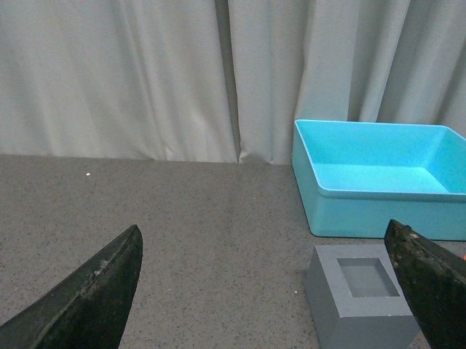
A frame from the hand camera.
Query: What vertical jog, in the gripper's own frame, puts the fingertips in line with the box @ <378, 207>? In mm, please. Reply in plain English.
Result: The up/down offset of the box @ <378, 207> from the tool axis, in the gripper's own frame, is 177 mm down.
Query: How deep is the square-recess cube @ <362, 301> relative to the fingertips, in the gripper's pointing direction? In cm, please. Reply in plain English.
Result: The approach-axis offset between the TCP and the square-recess cube @ <362, 301> is 10.6 cm.
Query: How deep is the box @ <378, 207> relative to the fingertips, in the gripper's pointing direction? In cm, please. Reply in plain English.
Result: The approach-axis offset between the TCP and the box @ <378, 207> is 26.1 cm.
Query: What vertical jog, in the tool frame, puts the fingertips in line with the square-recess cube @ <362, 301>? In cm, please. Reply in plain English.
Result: The up/down move of the end effector in its own frame that lines it up with the square-recess cube @ <362, 301> is 17.9 cm down.
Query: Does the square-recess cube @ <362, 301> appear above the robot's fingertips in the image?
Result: No.
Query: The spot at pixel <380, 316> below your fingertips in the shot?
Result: Yes.
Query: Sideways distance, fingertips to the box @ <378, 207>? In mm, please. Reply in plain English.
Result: Laterally, the box @ <378, 207> lies away from the gripper tips by 201 mm to the right.
